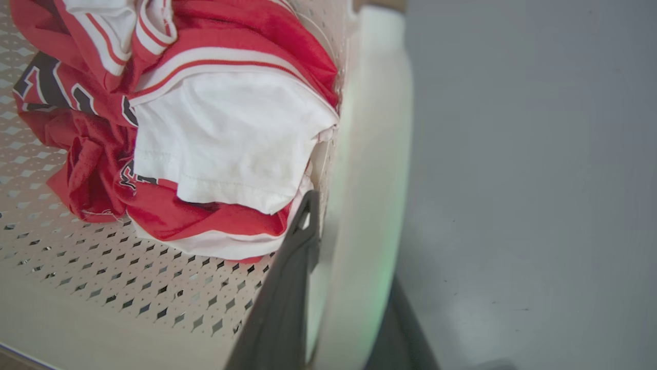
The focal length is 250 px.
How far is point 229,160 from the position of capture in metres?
0.168

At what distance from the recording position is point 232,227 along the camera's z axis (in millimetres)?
177

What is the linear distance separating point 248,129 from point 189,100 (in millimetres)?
40

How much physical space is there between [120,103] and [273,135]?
0.353 feet

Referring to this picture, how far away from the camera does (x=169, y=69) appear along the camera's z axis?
6.13 inches

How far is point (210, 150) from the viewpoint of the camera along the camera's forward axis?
166mm

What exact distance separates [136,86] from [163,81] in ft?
0.074

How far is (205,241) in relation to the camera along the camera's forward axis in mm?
184

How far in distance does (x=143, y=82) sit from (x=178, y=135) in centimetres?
4.1

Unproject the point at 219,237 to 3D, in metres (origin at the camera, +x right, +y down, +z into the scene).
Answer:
(-0.076, 0.040, 0.182)

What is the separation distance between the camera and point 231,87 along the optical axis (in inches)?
6.10

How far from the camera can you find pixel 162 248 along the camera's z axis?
0.202 m

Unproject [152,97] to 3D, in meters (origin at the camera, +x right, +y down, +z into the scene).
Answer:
(-0.112, -0.054, 0.161)

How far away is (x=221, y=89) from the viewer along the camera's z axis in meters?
0.156

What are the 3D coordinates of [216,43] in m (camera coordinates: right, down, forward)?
(-0.065, -0.082, 0.149)

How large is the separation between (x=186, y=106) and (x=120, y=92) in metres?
0.050

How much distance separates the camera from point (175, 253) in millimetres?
199

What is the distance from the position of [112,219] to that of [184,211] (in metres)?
0.088
